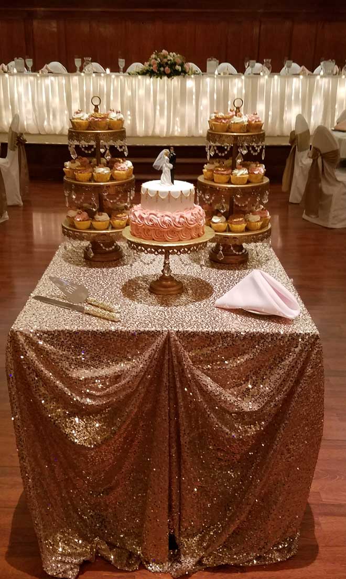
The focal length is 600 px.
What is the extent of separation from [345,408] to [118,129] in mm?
1686

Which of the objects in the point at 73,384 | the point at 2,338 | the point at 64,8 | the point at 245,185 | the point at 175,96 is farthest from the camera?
the point at 64,8

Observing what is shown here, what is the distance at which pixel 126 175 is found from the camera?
2414mm

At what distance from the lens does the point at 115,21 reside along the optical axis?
32.4ft

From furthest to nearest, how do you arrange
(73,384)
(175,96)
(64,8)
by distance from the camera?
(64,8)
(175,96)
(73,384)

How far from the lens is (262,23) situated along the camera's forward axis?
9.87 meters

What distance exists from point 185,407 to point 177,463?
21 centimetres

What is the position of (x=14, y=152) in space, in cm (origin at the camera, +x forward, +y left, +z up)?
(619, 164, 142)

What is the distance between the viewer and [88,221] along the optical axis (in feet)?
7.88

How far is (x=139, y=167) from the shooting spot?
7.68 m

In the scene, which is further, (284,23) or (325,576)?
(284,23)

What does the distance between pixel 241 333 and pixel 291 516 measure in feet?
2.24

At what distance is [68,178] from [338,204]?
3907 millimetres

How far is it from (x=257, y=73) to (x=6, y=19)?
4791 mm

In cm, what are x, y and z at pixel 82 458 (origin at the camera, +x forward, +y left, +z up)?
(191, 29, -54)

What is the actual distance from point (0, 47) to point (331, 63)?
221 inches

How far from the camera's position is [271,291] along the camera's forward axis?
1.90 meters

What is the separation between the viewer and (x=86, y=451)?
190 centimetres

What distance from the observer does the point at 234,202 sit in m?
2.38

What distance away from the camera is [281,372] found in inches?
72.2

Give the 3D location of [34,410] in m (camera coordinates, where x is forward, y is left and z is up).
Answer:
(1.88, 0.44, -0.38)

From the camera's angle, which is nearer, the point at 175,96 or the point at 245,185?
the point at 245,185

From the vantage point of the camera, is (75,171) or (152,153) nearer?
(75,171)
